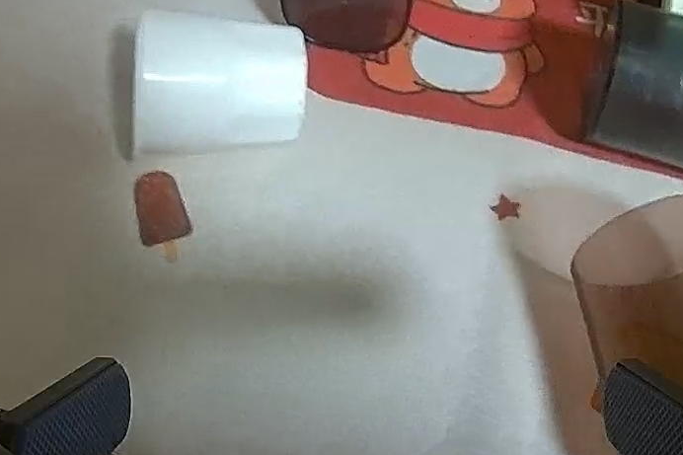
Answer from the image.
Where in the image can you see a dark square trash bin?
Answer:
dark square trash bin not visible
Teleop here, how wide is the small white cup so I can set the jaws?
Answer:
6.5cm
